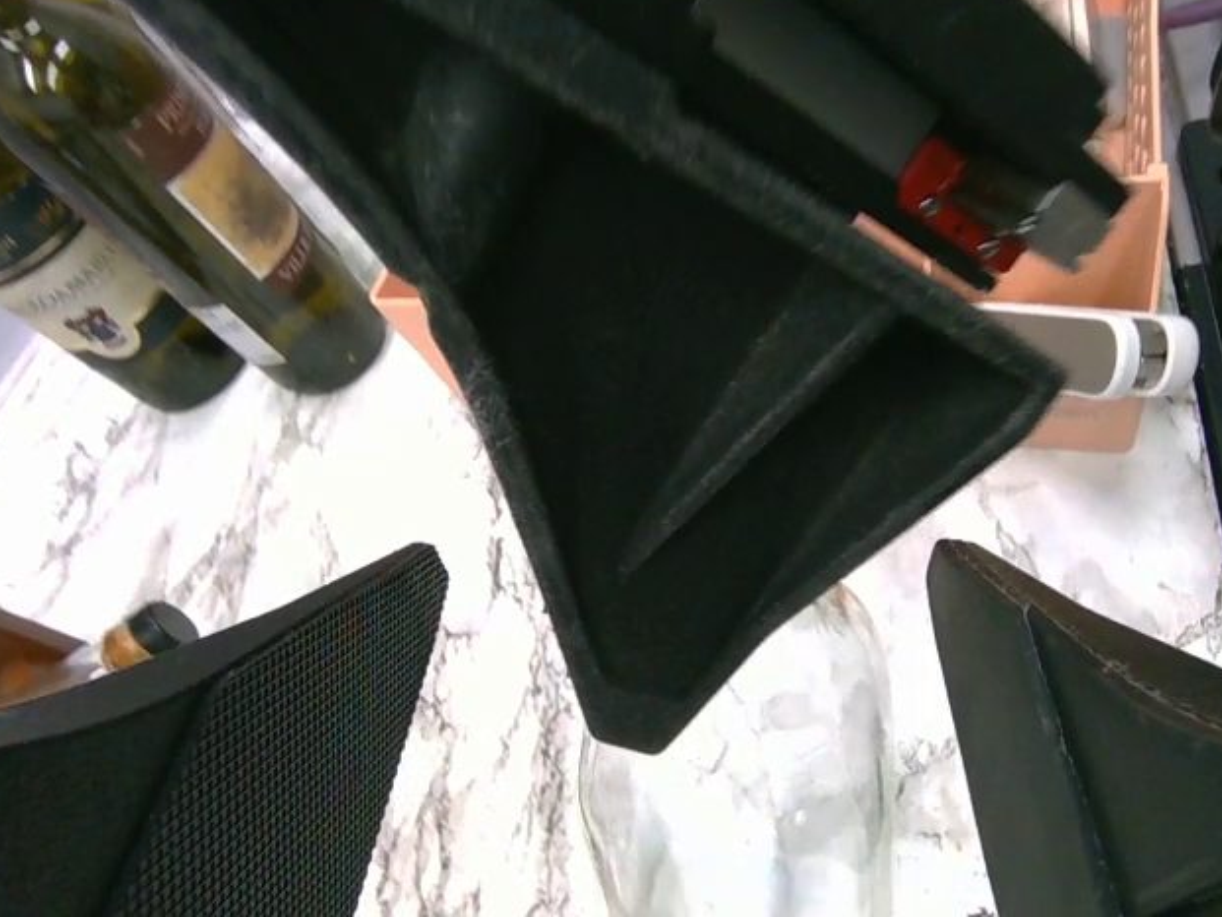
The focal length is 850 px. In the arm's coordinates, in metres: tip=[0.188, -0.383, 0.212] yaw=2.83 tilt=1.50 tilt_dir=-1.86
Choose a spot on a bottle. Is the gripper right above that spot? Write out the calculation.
Bottle: pixel (99, 115)
Going straight down, the gripper lands at: (846, 815)
Gap right in the image ≈ -0.258 m
Gap up in the image ≈ 0.247 m
Image right, in the arm's axes = (cos(yaw), sin(yaw)) = (cos(2.83), sin(2.83)) = (-0.952, 0.307)
Image up, in the arm's axes = (-sin(yaw), cos(yaw)) = (-0.307, -0.952)
Move = gap right * image right + gap up * image up = -0.258 * (-0.952, 0.307) + 0.247 * (-0.307, -0.952) = (0.170, -0.314) m
Goal = tip + move = (0.188, -0.383) + (0.170, -0.314) = (0.358, -0.697) m
Distance to move = sqrt(0.170^2 + (-0.314)^2) = 0.357 m
Lined up (within 0.02 m)? 0.357 >= 0.02, so no
